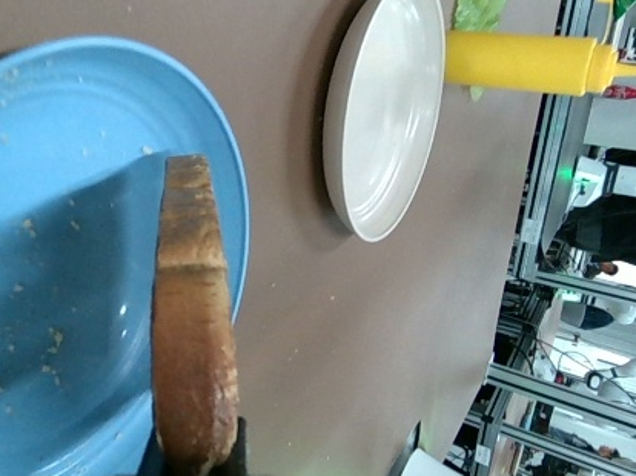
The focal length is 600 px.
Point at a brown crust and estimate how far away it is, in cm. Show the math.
Pixel: (194, 361)
Opposite edges: (152, 314), (230, 308)
Size in the image = √((230 − 152)² + (314 − 308)²) = 78 px
Actual size ≈ 1.8 cm
Depth = focal length × actual size / size in the image = 600 × 1.8 / 78 = 13.8 cm
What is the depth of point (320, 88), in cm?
39.9
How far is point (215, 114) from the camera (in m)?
0.270
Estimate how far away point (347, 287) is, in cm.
52.5
